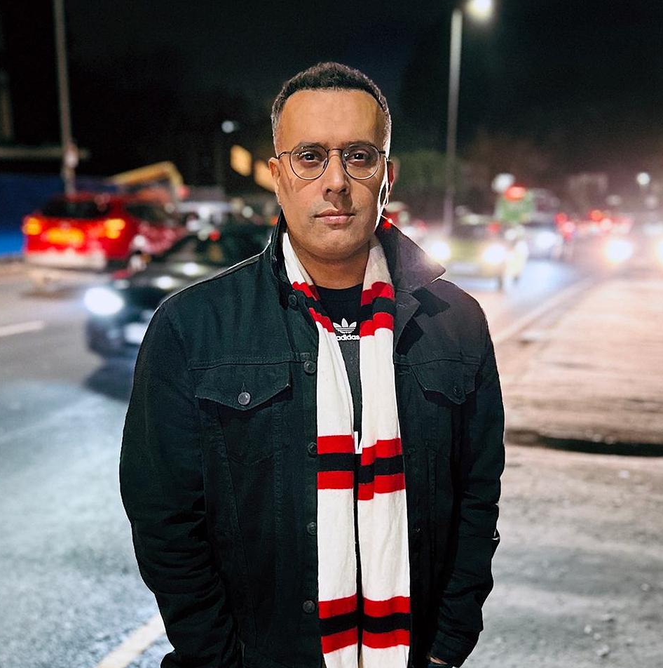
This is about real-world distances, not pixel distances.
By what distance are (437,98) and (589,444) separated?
6955 centimetres

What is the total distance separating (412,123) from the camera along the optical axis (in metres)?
47.9

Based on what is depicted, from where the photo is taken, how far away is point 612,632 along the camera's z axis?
3.38 m

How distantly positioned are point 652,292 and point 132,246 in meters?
10.3

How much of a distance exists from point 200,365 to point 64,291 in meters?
14.0

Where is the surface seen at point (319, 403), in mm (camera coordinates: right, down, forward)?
(-26, 151, 1655)

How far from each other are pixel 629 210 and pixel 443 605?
41.5m

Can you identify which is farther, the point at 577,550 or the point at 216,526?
the point at 577,550

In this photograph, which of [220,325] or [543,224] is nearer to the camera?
[220,325]

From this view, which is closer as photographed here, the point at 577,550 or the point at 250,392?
the point at 250,392

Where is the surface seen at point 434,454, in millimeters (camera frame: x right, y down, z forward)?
(239, 277, 1771)

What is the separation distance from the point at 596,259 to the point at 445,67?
51.7 meters

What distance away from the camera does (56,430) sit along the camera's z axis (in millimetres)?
6133

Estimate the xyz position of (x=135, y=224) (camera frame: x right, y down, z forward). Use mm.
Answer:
(-3545, -1972, 13626)

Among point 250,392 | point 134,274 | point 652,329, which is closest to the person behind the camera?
point 250,392

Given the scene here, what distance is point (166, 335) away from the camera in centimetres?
170

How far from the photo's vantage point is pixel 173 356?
5.55 ft

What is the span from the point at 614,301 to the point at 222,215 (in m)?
14.7

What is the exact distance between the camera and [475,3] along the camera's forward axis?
2282 centimetres

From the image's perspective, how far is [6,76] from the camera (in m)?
35.2

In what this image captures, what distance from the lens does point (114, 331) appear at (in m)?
8.35

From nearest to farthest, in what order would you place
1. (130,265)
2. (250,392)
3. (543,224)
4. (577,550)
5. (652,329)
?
(250,392) < (577,550) < (652,329) < (130,265) < (543,224)

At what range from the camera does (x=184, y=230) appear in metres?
14.8
